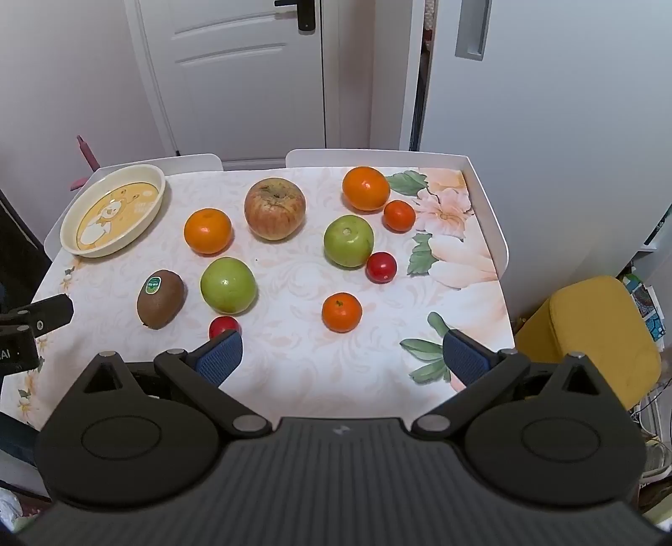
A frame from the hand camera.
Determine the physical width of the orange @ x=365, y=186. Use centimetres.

6.1

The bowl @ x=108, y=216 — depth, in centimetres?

40.8

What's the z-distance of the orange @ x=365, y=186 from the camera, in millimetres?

379

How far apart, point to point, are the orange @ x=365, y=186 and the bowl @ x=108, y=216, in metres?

0.412

